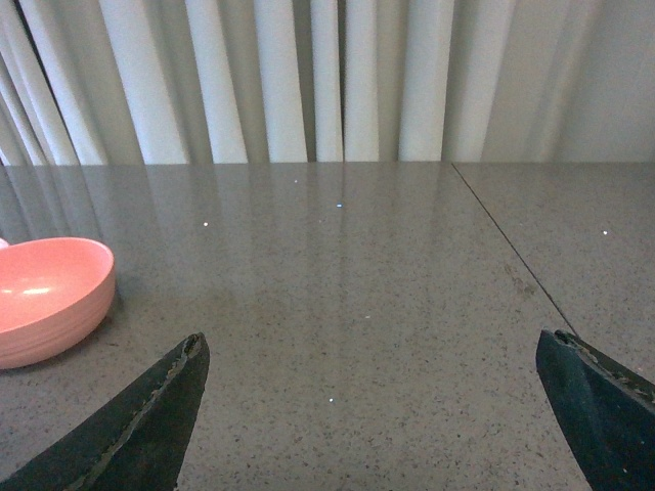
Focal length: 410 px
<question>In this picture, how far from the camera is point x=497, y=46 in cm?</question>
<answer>About 60.8 cm</answer>
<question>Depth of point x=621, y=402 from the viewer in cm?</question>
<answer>About 7.4 cm</answer>
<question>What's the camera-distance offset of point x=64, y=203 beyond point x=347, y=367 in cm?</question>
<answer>About 27.1 cm</answer>
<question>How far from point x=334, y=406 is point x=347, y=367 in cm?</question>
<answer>About 3.6 cm</answer>
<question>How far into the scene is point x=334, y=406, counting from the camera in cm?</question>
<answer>About 27.0 cm</answer>
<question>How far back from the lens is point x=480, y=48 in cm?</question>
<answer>About 61.2 cm</answer>
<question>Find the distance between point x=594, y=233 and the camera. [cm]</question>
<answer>About 47.7 cm</answer>
